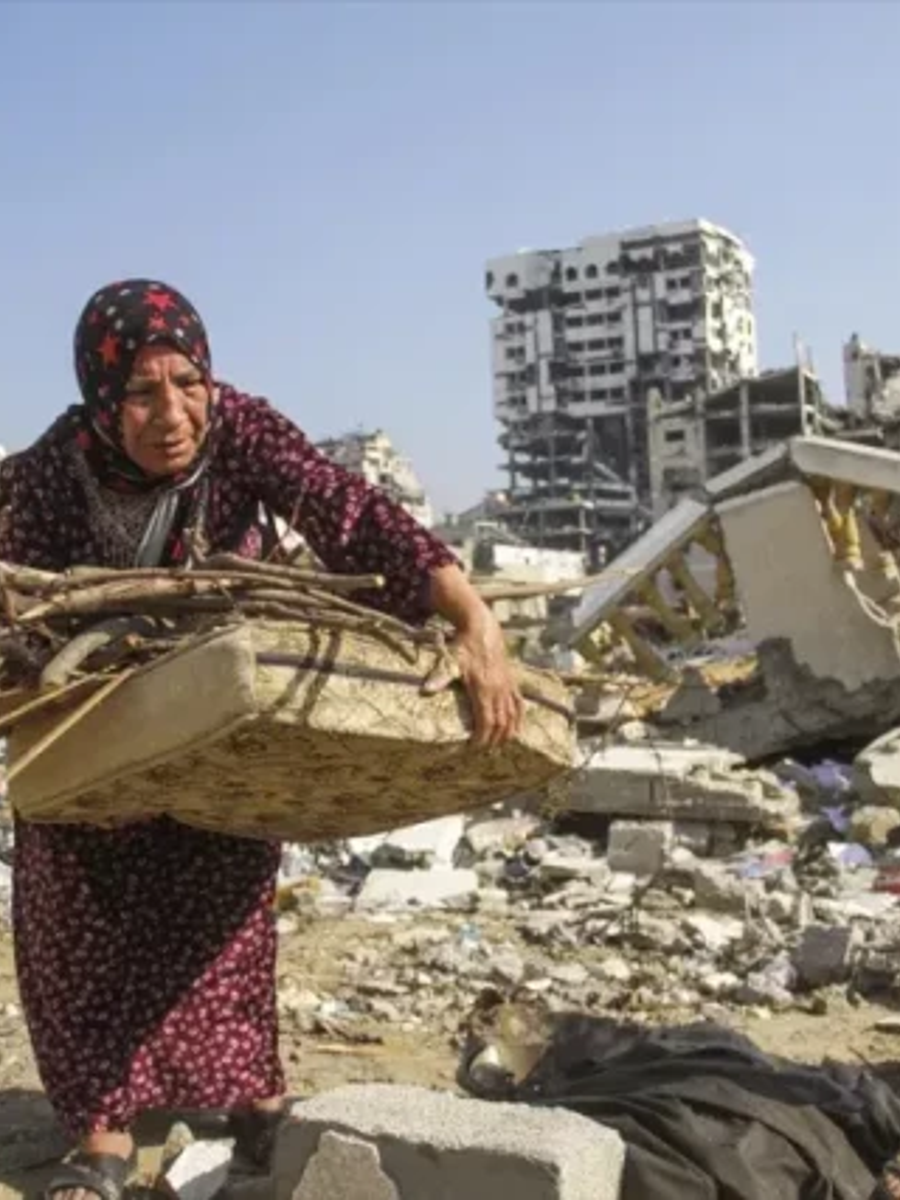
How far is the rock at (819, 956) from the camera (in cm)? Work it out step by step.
Endpoints: (820, 924), (820, 988)
True size ≈ 24.2 cm
Size in the image = 988 − 924 = 64 px
Focal length ≈ 1440 px
Depth = focal length × true size ÷ size in the image = 1440 × 24.2 ÷ 64 = 544.5 cm
